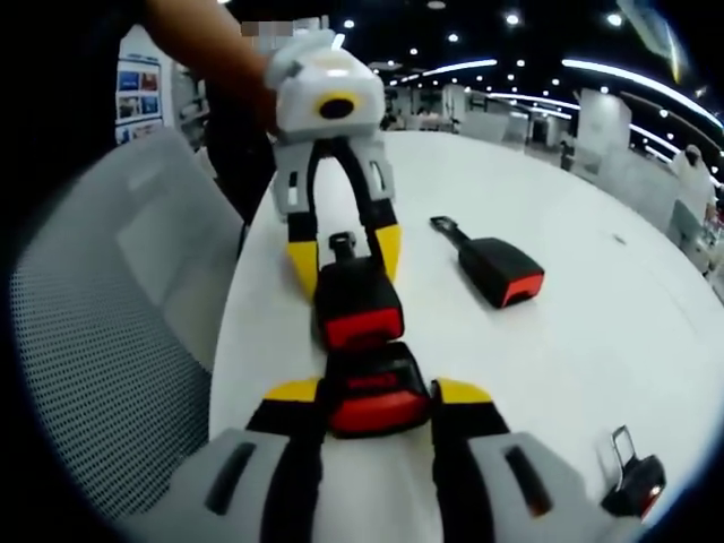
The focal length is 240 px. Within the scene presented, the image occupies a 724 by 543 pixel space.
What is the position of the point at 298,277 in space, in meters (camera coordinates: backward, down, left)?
(-0.206, 0.000, 0.064)

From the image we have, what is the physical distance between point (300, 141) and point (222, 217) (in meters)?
0.17

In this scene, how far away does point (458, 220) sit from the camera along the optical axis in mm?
288

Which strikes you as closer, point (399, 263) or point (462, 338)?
point (462, 338)

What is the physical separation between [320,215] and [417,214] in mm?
129

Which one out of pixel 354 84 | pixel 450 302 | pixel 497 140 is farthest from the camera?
pixel 497 140

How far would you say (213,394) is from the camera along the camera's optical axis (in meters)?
0.12

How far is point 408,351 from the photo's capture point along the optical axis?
0.394 feet

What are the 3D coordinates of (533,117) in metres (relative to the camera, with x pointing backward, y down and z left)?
(-3.447, -3.569, -3.607)

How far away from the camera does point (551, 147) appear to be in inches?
126.95

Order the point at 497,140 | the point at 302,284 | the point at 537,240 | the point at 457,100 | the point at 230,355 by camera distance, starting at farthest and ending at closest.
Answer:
the point at 457,100, the point at 497,140, the point at 537,240, the point at 302,284, the point at 230,355

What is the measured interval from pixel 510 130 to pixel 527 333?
231.08 inches

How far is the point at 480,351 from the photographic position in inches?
5.46

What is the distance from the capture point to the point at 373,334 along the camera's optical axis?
0.430 ft

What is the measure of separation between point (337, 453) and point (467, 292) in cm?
15.0

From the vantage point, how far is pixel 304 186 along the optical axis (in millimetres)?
165

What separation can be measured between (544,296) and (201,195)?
38.1 centimetres

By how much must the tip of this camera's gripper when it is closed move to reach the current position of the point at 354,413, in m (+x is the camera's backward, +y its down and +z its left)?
(0.032, -0.002, 0.011)

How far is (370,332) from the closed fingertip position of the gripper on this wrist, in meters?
0.03

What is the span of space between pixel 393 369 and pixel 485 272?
0.366 ft

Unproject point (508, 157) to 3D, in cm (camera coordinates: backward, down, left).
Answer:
(-74.0, -47.4, -54.3)

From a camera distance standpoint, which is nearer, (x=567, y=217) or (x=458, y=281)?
(x=458, y=281)

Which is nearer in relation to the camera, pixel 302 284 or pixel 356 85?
pixel 356 85

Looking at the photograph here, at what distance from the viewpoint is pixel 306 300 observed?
0.601 ft

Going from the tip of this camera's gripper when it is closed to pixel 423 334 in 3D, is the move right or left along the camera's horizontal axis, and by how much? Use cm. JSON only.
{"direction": "right", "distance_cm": 3.1}

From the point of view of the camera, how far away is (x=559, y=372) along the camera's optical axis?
0.12m

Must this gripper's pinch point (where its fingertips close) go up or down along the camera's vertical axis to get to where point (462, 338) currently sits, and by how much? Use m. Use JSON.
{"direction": "up", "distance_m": 0.021}
